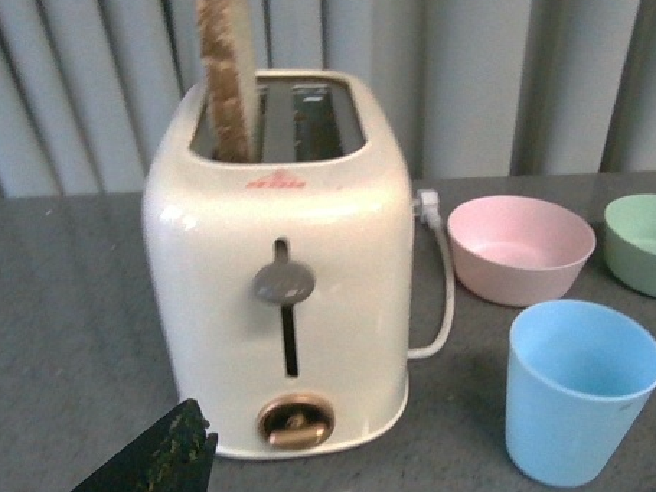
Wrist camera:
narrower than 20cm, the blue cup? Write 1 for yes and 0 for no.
1
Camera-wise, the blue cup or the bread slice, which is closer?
The bread slice.
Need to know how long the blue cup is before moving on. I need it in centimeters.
Around 10.0cm.
